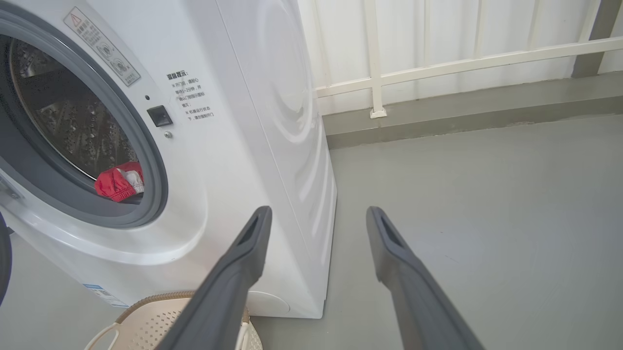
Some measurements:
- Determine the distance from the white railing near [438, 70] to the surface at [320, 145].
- around 63.2 centimeters
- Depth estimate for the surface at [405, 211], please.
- around 65.7 centimeters
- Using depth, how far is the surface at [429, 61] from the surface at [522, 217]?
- around 63.9 centimeters
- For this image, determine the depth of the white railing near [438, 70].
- around 88.3 centimeters
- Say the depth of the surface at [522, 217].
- around 54.9 centimeters
